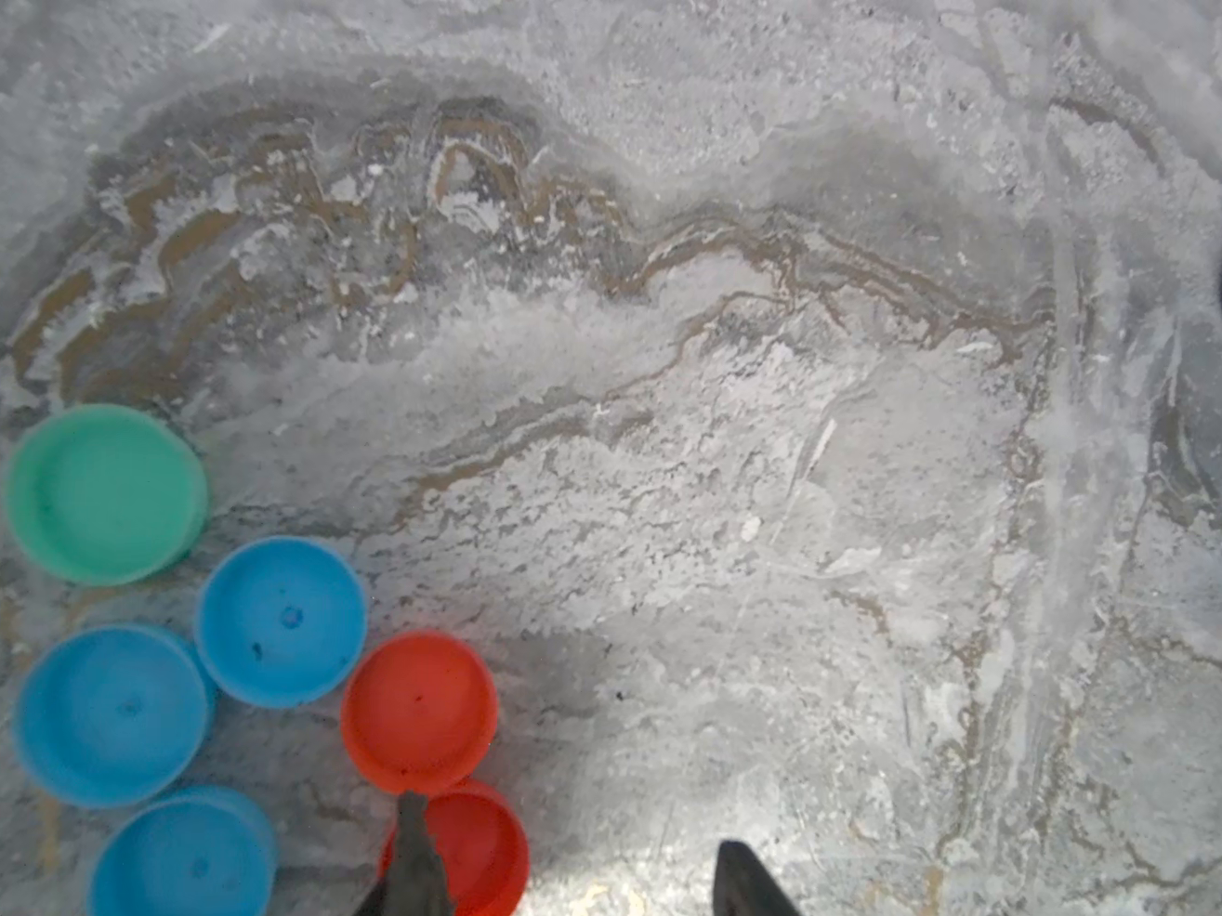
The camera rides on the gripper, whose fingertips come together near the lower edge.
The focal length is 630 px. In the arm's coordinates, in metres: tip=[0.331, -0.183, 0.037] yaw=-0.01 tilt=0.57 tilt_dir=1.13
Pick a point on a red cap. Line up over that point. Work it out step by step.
Red cap: at (488, 869)
Going straight down, the gripper lands at: (543, 810)
Gap right in the picture ≈ -0.011 m
Gap up in the picture ≈ -0.007 m
Picture right, in the arm's axes = (cos(yaw), sin(yaw)) = (cos(-0.01), sin(-0.01)) = (1.000, -0.010)
Picture up, in the arm's axes = (-sin(yaw), cos(yaw)) = (0.010, 1.000)
Move = gap right × picture right + gap up × picture up = -0.011 × (1.000, -0.010) + (-0.007) × (0.010, 1.000) = (-0.011, -0.007) m
Target = tip + move = (0.331, -0.183) + (-0.011, -0.007) = (0.320, -0.190) m
Distance to move = √((-0.011)² + (-0.007)²) = 0.013 m
Lined up before moving (within 0.02 m)? 0.013 < 0.02, so yes
